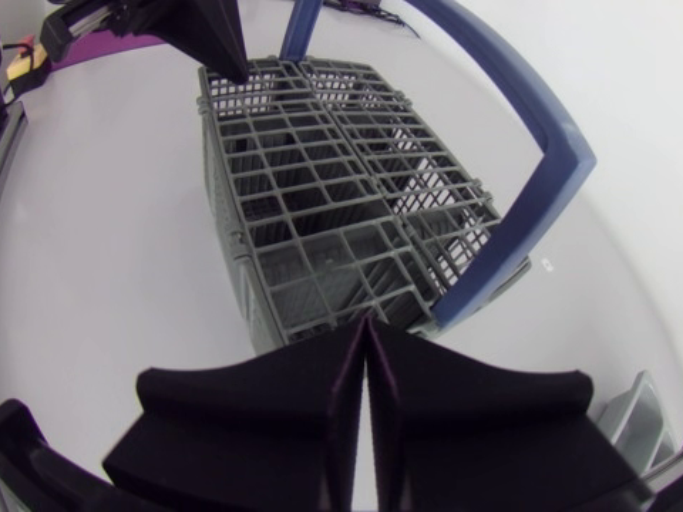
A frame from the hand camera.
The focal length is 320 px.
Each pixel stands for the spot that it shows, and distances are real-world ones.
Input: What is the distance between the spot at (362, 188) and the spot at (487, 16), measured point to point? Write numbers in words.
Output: Seventy-three centimetres
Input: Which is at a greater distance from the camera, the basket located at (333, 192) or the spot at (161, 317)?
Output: The spot at (161, 317)
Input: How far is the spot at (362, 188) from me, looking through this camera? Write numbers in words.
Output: Sixteen centimetres
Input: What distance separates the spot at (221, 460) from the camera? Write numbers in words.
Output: Four centimetres
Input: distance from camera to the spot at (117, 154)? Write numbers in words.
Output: Twenty-seven centimetres
